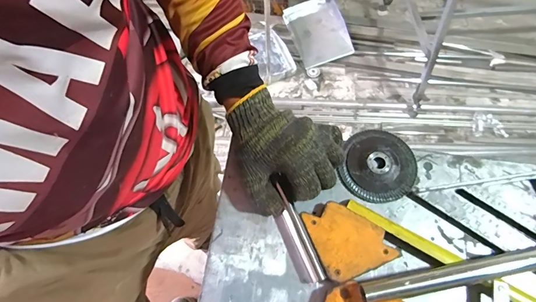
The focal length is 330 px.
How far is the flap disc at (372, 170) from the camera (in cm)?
41.8
